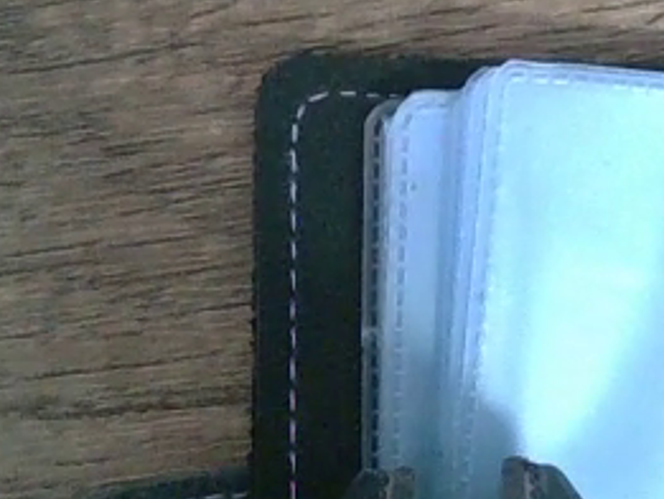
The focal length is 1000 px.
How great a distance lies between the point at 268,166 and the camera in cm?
10.1

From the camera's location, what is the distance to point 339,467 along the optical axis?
103 millimetres

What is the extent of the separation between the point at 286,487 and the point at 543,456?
26 millimetres

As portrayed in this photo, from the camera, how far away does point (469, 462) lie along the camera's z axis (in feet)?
0.33

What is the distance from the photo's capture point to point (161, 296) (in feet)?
0.34

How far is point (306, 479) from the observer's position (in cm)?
10.4

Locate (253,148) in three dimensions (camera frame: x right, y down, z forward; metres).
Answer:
(-0.008, -0.010, 0.102)

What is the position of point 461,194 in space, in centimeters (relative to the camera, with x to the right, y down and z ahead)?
(1.3, -0.5, 9.6)

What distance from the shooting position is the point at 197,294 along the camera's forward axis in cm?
10.4

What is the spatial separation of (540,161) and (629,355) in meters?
0.02

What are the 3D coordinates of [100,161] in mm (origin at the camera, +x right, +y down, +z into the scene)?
(-23, -9, 102)

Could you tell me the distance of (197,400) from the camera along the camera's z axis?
0.10m

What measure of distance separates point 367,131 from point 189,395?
3.2 cm

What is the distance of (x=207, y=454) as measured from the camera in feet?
0.35

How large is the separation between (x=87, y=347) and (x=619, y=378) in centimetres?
5.3

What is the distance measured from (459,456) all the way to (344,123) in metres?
0.04

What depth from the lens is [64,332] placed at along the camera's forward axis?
104 millimetres
